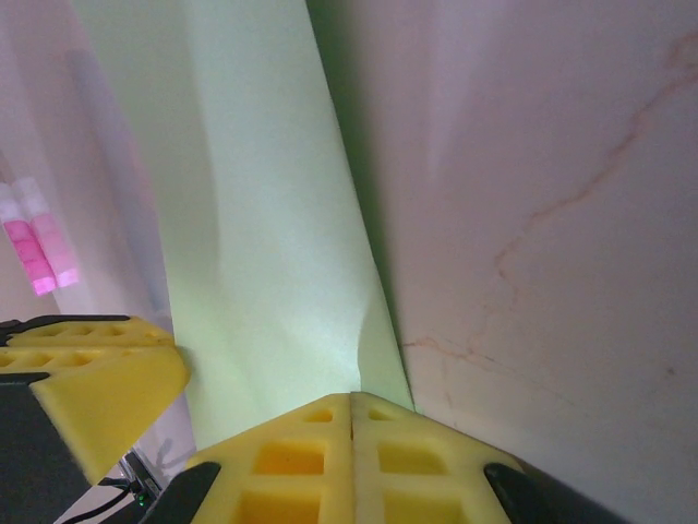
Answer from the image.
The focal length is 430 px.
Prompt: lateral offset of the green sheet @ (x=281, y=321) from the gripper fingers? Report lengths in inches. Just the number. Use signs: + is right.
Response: -0.7

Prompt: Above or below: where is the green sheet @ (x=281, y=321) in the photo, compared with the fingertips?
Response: above

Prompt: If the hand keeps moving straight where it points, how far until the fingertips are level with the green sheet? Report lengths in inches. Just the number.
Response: 0.5

